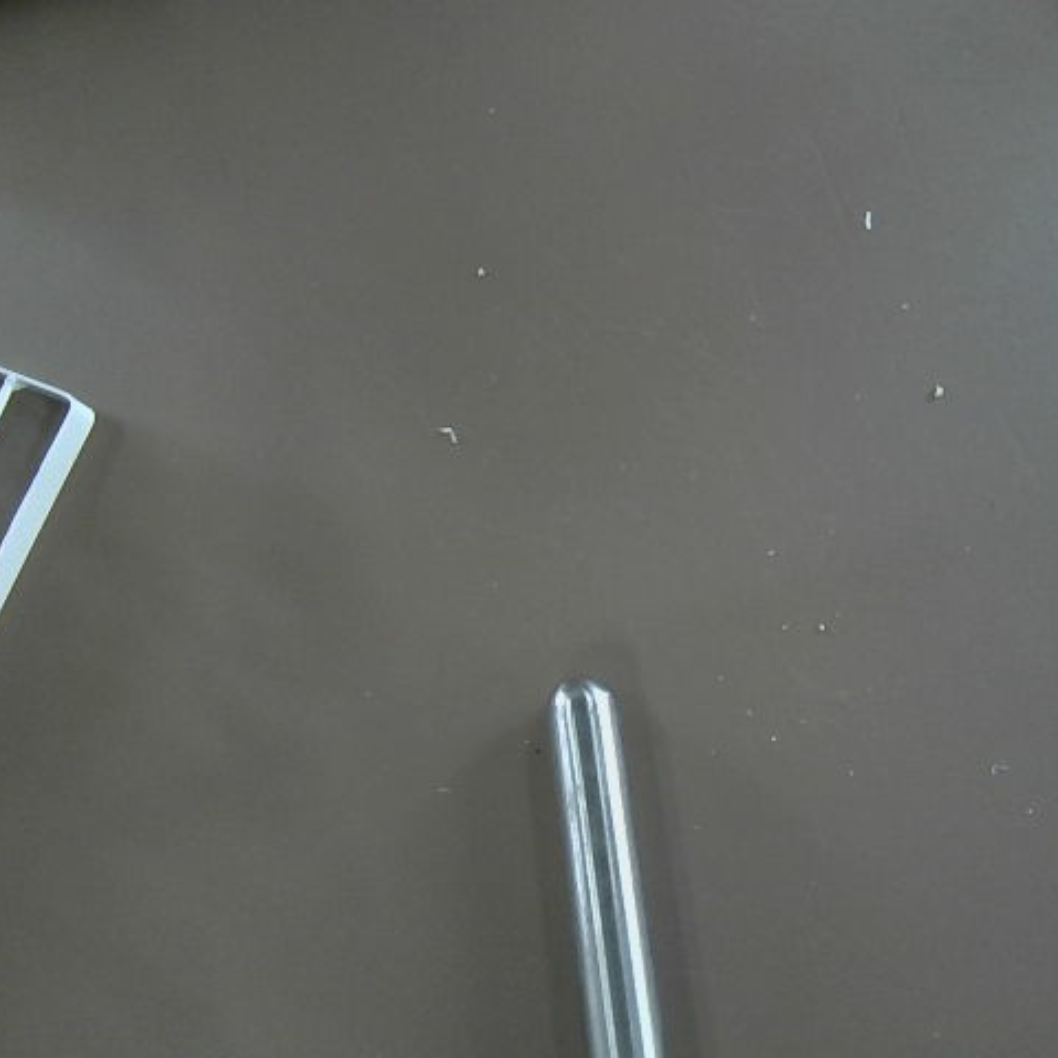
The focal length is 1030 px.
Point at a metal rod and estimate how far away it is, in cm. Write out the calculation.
Pixel: (611, 931)
Endpoints: (572, 874), (635, 867)
Apparent size = √((635 - 572)² + (874 - 867)²) = 63 px
Physical size ≈ 2.1 cm
Depth = focal length · physical size / apparent size = 1030 · 2.1 / 63 = 34.3 cm
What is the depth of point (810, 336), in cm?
37.8
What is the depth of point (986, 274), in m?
0.384
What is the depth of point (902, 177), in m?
0.392
